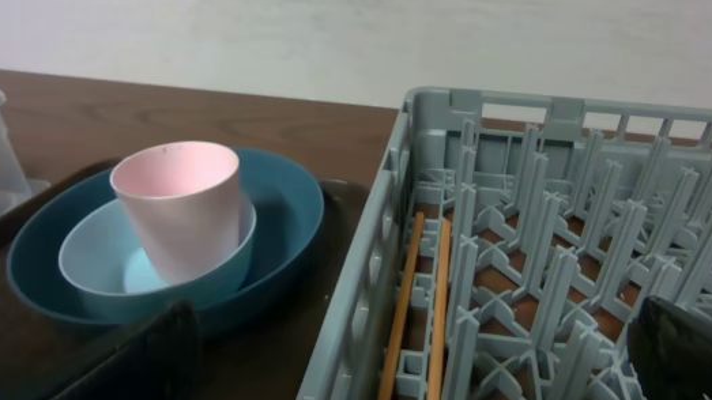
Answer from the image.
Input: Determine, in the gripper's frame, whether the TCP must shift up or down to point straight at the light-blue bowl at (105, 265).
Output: It's down in the gripper's frame.
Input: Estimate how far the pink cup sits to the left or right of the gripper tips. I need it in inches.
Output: Should be 6.6in left.
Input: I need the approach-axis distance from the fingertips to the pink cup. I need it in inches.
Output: 8.3in forward.
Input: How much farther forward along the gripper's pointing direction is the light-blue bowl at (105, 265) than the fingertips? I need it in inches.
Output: That'd be 7.0in.
